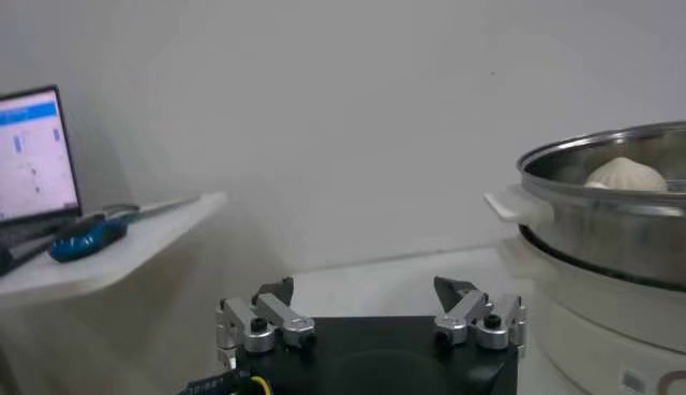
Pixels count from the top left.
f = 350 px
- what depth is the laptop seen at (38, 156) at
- around 65.7 centimeters
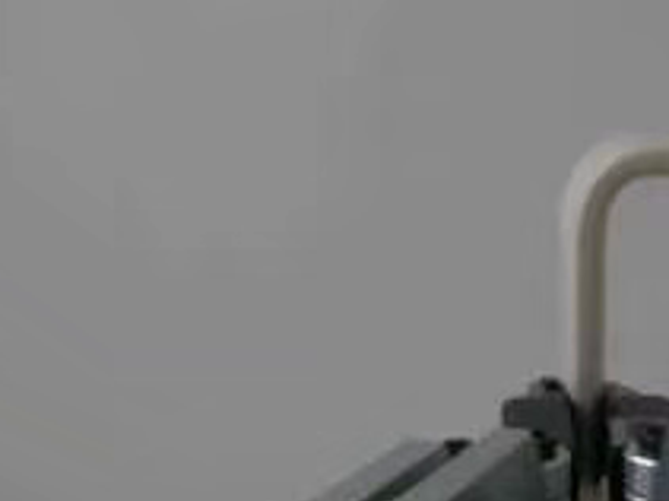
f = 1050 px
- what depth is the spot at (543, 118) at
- around 53.3 centimeters
